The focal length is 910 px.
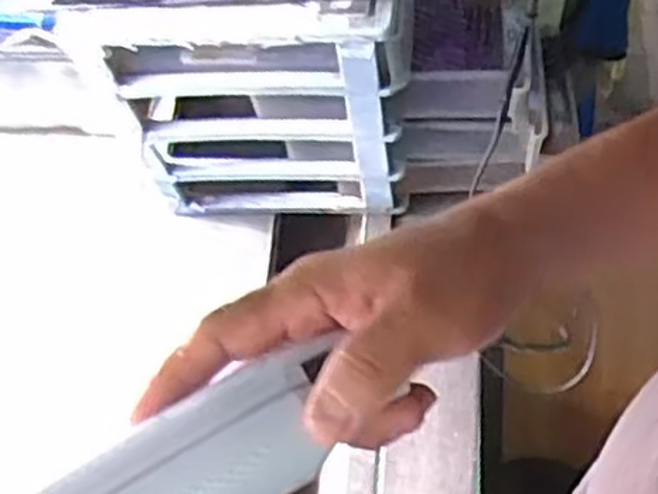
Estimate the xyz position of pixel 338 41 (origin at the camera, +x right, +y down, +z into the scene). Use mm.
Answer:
(7, -133, 583)

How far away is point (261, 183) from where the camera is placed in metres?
0.789

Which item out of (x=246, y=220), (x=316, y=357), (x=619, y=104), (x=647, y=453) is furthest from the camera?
(x=619, y=104)

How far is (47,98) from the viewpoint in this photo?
0.908 m

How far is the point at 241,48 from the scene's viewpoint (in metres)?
0.602

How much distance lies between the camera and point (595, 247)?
13.37 inches

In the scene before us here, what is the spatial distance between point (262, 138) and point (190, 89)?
3.10 inches

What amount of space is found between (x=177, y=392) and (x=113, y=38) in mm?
344

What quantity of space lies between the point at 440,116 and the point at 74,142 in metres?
0.386

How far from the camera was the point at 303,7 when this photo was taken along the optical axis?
58.4 centimetres

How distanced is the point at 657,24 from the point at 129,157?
3.801 feet

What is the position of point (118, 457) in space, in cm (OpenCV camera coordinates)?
(-6.8, 6.8, 31.1)

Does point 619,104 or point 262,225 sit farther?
point 619,104

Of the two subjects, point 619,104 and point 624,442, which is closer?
point 624,442

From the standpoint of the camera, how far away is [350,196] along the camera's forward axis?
2.635ft

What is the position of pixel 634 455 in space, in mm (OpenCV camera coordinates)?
(129, 88, 375)

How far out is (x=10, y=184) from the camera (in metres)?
0.907

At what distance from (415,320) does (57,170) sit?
2.184ft

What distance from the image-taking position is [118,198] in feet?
2.861

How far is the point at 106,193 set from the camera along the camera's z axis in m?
0.876

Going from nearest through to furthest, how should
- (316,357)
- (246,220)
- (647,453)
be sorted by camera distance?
(316,357)
(647,453)
(246,220)

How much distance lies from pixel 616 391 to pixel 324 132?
82.7 cm

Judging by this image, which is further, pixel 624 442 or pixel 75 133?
pixel 75 133
